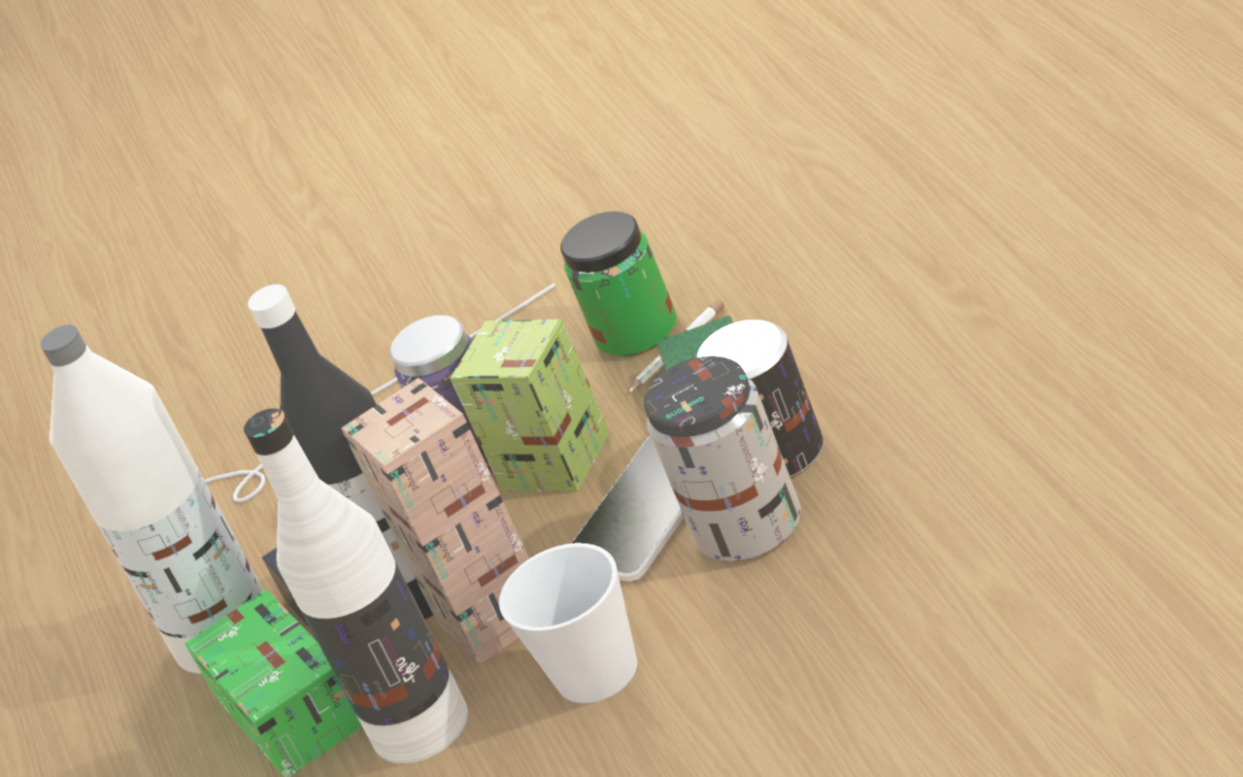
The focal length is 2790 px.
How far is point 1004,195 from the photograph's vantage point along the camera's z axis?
2.372 metres

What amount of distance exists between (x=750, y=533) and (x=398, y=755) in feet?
1.011

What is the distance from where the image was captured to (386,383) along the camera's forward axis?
2.454m

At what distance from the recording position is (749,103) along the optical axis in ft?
8.608

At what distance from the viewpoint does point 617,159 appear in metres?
2.622

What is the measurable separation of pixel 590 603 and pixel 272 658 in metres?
0.246

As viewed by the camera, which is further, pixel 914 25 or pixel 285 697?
pixel 914 25

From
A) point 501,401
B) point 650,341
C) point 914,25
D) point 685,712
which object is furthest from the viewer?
point 914,25

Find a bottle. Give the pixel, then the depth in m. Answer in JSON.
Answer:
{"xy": [145, 493], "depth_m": 2.108}

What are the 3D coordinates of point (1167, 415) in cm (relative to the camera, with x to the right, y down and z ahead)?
(40.8, 2.0, 208.3)

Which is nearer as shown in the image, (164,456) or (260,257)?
(164,456)

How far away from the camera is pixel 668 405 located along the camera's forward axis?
205.2 cm

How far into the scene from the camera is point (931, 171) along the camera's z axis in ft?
7.994

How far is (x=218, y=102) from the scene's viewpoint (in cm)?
297.6

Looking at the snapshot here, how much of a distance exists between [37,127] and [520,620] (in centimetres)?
126.3

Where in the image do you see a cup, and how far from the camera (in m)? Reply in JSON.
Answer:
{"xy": [573, 620], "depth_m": 1.979}

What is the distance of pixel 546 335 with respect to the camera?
2.209 metres

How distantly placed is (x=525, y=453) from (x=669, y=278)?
279 millimetres

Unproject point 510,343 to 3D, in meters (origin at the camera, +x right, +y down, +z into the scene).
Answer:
(-0.088, -0.036, 2.217)
